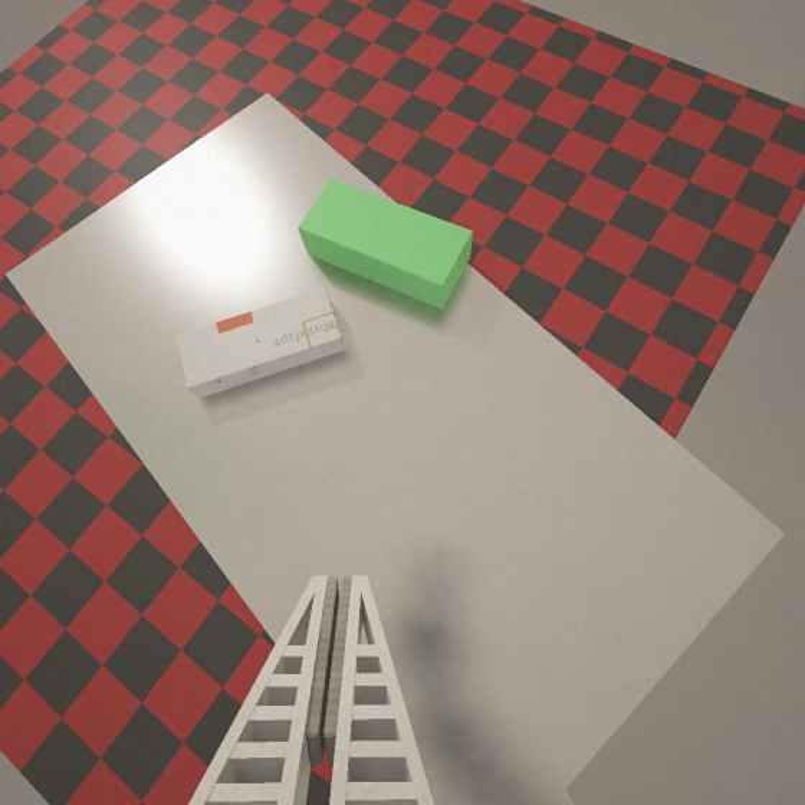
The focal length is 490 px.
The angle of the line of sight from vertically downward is 19 deg.
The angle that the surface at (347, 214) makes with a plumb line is 90 deg.
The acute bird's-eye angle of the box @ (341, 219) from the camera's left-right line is 27 deg.
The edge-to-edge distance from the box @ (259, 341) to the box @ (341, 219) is 32 mm.
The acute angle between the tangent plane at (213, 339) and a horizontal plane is 0 deg.
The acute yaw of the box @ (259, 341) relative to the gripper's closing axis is 18 deg.
